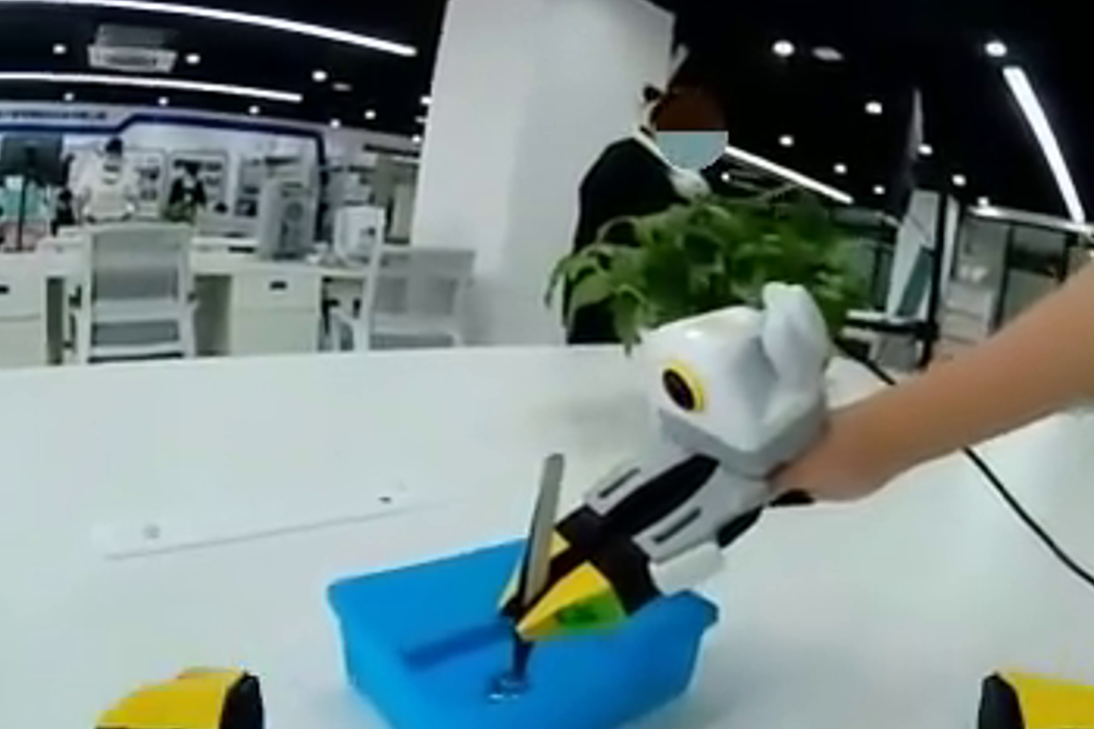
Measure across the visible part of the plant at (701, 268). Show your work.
Physical size ≈ 40.8 cm
Edge pixels: (550, 275), (850, 262)
Apparent size = √((850 − 550)² + (275 − 262)²) = 300 px
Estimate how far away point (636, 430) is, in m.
0.86
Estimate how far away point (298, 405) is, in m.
0.74
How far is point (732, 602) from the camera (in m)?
0.44
